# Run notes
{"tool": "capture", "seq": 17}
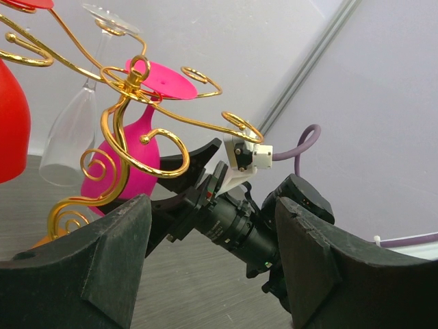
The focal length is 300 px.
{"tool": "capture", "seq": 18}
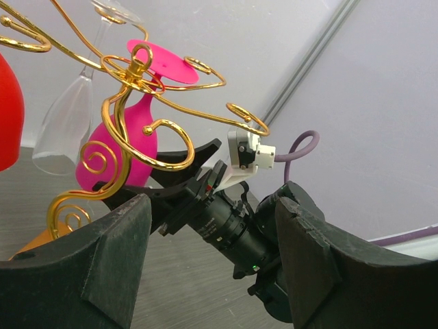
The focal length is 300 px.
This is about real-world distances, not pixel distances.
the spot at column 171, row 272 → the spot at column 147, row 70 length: 384mm
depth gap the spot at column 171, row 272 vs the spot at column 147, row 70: 269mm
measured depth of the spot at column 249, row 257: 332mm
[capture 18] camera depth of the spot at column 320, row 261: 85mm
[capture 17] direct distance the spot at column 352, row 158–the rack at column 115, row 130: 708mm
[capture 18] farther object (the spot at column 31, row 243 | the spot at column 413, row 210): the spot at column 413, row 210
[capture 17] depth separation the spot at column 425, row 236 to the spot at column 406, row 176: 399mm
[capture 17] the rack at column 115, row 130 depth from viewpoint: 266mm
